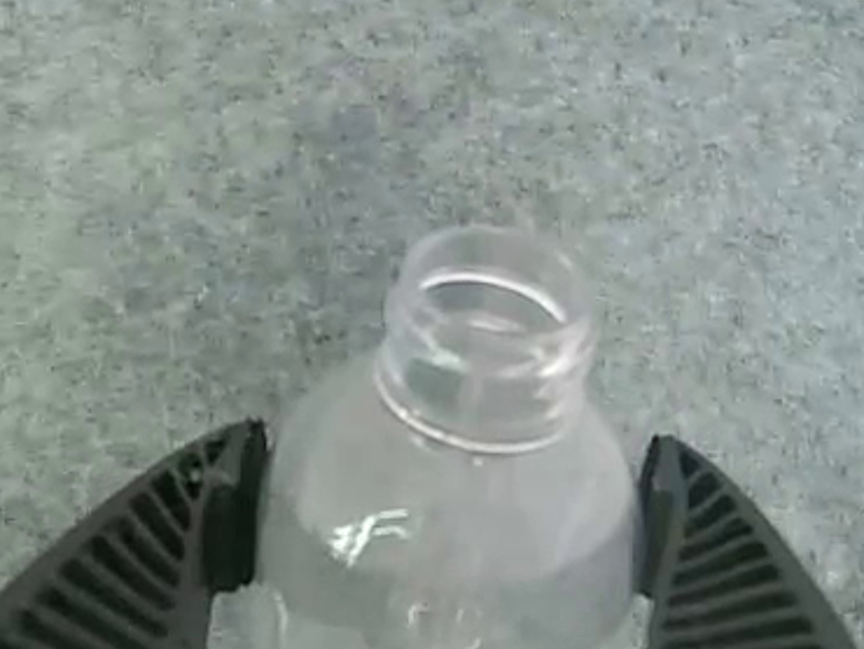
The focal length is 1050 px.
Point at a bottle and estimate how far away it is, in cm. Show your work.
Pixel: (447, 549)
Edge pixels: (263, 529), (634, 547)
Apparent span = √((634 - 263)² + (547 - 529)²) = 371 px
Actual span ≈ 4.5 cm
Depth = focal length · actual span / apparent span = 1050 · 4.5 / 371 = 12.7 cm
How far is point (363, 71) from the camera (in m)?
0.324
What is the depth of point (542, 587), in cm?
12.3
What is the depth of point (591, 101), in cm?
34.0
